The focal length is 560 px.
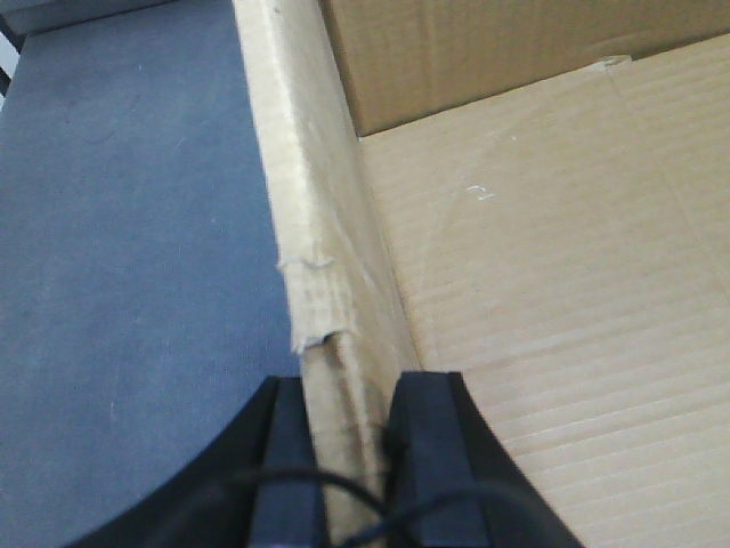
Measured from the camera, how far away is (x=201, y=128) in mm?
686

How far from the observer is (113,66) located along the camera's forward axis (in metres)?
0.79

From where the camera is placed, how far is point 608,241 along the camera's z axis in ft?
0.96

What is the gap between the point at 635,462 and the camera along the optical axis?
0.25m

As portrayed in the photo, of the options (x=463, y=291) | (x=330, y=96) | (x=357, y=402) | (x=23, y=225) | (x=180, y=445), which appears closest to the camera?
(x=357, y=402)

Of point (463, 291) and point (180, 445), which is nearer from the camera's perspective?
point (463, 291)

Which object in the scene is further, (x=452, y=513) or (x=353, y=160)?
(x=353, y=160)

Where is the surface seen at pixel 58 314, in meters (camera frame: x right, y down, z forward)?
(-0.294, 0.067, 0.574)

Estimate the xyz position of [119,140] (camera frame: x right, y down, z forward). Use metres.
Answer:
(-0.287, -0.133, 0.705)

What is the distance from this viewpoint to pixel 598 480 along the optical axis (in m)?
0.25

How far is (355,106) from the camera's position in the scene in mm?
332

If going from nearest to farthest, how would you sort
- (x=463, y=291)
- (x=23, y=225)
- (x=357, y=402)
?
(x=357, y=402) < (x=463, y=291) < (x=23, y=225)

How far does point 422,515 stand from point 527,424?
0.21 meters

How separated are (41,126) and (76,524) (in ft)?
1.69

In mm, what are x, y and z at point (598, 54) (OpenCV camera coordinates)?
(145, -113, 333)

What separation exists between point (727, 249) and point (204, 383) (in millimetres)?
405

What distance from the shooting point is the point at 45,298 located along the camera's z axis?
58.7cm

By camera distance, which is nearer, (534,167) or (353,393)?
(353,393)

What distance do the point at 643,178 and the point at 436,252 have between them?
4.63 inches

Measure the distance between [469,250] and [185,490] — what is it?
247 mm

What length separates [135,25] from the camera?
837 millimetres

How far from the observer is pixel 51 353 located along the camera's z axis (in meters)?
0.55

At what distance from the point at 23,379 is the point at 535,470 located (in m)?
0.48
